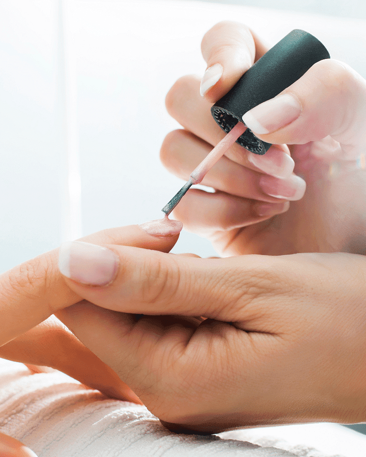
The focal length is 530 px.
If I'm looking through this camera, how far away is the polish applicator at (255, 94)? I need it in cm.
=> Roughly 13.8 centimeters
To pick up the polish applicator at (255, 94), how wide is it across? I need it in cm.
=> Roughly 1.8 centimeters
